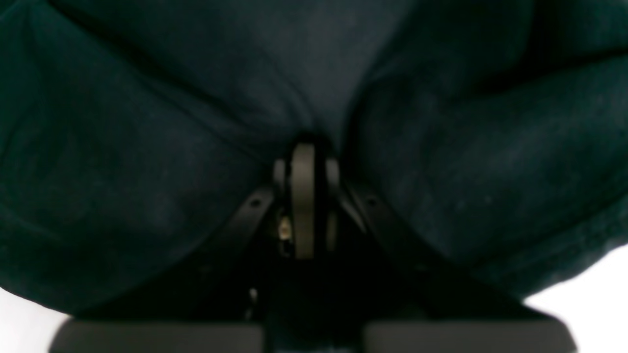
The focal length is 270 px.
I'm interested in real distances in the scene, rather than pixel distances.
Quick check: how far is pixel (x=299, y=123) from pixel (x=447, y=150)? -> Close to 58 millimetres.
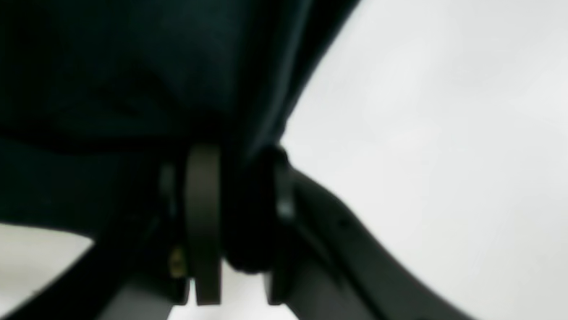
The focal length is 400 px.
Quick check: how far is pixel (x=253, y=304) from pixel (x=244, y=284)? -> Close to 7 millimetres.
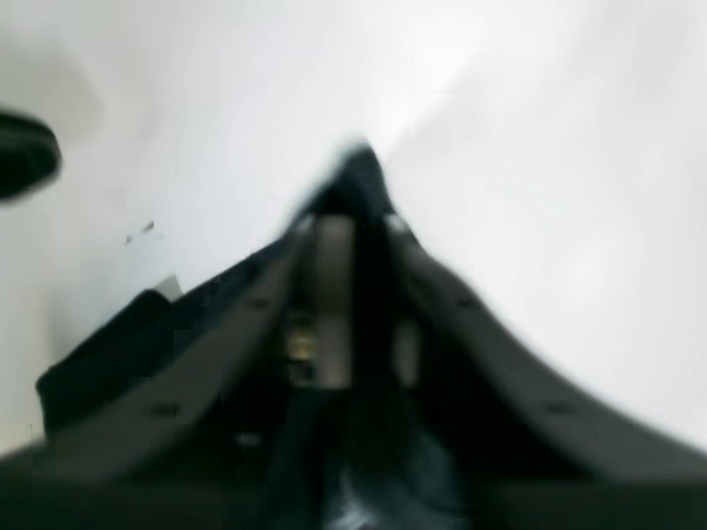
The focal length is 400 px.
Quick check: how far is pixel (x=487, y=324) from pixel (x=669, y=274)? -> Close to 176 millimetres.
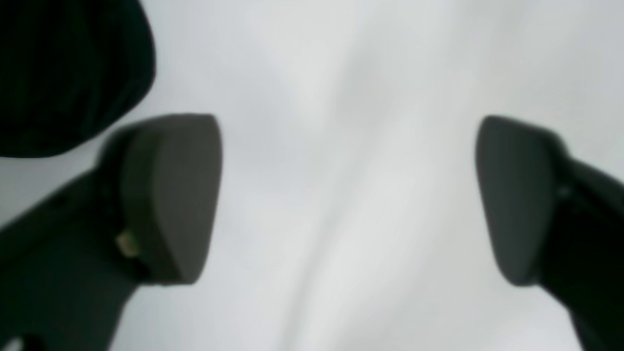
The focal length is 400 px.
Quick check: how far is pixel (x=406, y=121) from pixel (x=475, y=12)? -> Close to 102 millimetres.
